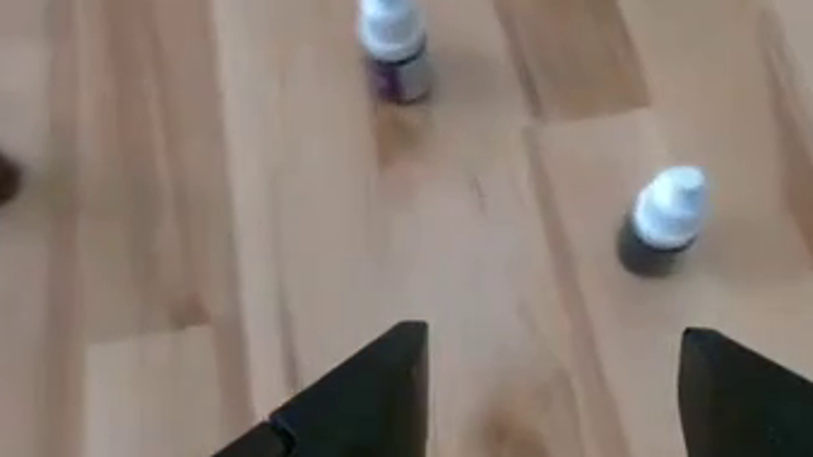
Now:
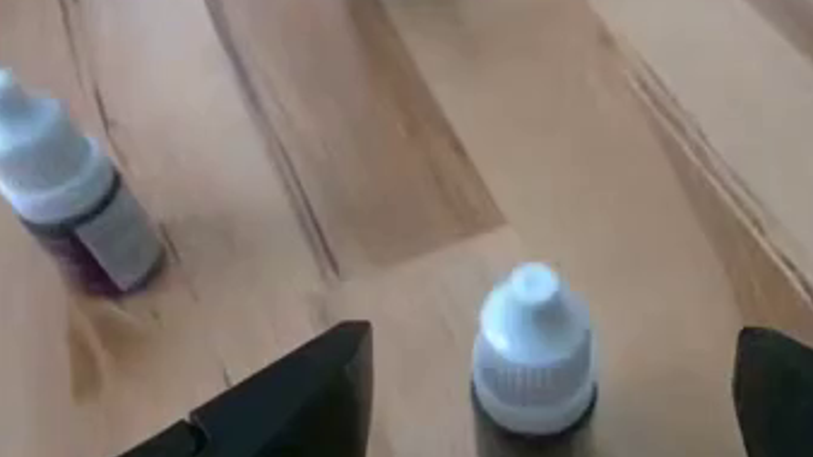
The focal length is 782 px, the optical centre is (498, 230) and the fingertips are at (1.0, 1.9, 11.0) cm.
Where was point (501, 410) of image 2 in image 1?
[645, 233]
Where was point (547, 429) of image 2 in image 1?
[669, 246]
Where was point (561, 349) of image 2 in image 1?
[691, 210]
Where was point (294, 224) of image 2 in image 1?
[514, 74]
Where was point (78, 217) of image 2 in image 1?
[401, 61]
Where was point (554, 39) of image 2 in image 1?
out of view
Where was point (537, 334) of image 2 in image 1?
[682, 201]
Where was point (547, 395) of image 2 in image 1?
[674, 230]
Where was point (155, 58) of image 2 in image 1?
out of view
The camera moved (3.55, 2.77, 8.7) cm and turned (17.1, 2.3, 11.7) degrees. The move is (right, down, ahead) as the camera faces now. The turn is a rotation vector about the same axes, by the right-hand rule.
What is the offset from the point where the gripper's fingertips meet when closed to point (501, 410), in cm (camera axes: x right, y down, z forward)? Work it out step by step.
Match in image 1: (645, 233)
Lens distortion: small
Without the rotation = (645, 233) rotated by (-17.1, -2.3, -11.7) degrees = (640, 443)
Parallax in x = 640 − 501 = 139 px
Pixels from centre = 640 − 498 = 142 px
Depth = (focal length × move right − pixels from centre × move ahead) / parallax = (782 × 3.55 − 142 × 8.7) / 139 = (2776.1 − 1235.4) / 139 = 1540.7 / 139 = 11.1 cm
Right of the camera = (x − centre x) × depth / focal length = (501 − 498) × 11.1 / 782 = 0.0 cm
Down from the camera = (y − centre y) × depth / focal length = (410 − 230) × 11.1 / 782 = 2.6 cm
From the fingertips = (right, down, depth) − fingertips = (0.0, 2.6, 11.1) − (1.0, 1.9, 11.0) = (-1.0, 0.7, 0.1) cm
If I closed now, would that point be between the fingertips? yes
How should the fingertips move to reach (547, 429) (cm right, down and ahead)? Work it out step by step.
Match in image 1: (669, 246)
Lens distortion: small
Without the rotation = (669, 246) rotated by (-17.1, -2.3, -11.7) degrees = (668, 451)
Parallax in x = 668 − 547 = 121 px
Pixels from centre = 668 − 498 = 170 px
Depth = (focal length × move right − pixels from centre × move ahead) / parallax = (782 × 3.55 − 170 × 8.7) / 121 = (2776.1 − 1479) / 121 = 1297.1 / 121 = 10.7 cm
Right of the camera = (x − centre x) × depth / focal length = (547 − 498) × 10.7 / 782 = 0.7 cm
Down from the camera = (y − centre y) × depth / focal length = (429 − 230) × 10.7 / 782 = 2.7 cm
From the fingertips = (right, down, depth) − fingertips = (0.7, 2.7, 10.7) − (1.0, 1.9, 11.0) = (-0.3, 0.8, -0.3) cm
If I closed now, would that point be between the fingertips? yes
